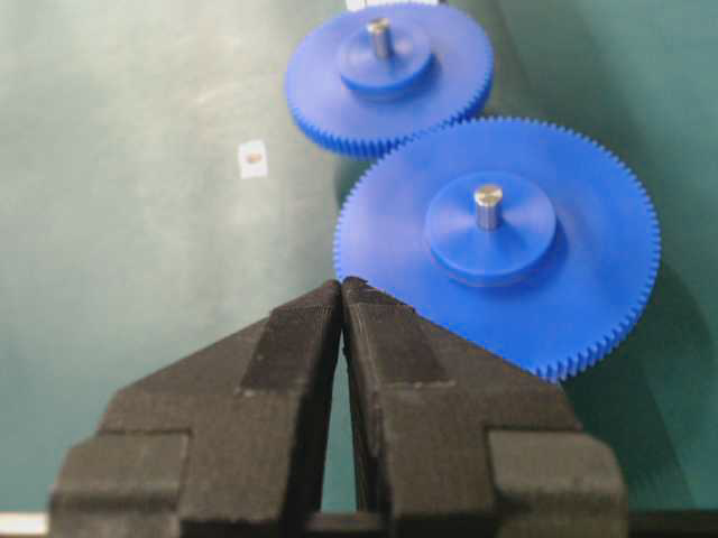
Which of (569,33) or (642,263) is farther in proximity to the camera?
(569,33)

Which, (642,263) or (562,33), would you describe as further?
(562,33)

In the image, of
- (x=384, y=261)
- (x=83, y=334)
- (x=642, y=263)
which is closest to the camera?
(x=642, y=263)

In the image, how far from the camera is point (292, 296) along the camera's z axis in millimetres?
404

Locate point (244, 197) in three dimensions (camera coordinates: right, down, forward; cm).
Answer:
(-6.8, -5.0, 45.1)

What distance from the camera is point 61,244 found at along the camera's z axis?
0.46 metres

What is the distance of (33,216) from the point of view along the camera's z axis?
47.8 cm

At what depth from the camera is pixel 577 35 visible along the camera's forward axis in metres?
0.47

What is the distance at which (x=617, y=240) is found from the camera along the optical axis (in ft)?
1.06

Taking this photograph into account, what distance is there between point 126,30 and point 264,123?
0.17 metres

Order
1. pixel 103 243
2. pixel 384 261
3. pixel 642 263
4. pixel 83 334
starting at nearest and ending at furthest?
1. pixel 642 263
2. pixel 384 261
3. pixel 83 334
4. pixel 103 243

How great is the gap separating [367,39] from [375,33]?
2.4 cm

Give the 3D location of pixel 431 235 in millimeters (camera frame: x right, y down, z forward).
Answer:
(35, -20, 333)

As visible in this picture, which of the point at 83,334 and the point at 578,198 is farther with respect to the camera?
the point at 83,334

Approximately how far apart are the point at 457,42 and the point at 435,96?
0.04 m

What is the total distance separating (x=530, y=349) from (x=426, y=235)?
0.07 metres

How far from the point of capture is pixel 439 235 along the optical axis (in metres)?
0.33

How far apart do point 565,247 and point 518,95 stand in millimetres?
159

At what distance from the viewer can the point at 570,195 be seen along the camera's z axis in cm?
34.1

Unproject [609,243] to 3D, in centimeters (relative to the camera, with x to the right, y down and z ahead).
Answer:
(11.3, -1.6, 32.4)

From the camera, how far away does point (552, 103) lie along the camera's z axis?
0.44m

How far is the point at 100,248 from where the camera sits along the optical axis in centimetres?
45.1

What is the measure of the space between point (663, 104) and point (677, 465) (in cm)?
21.7
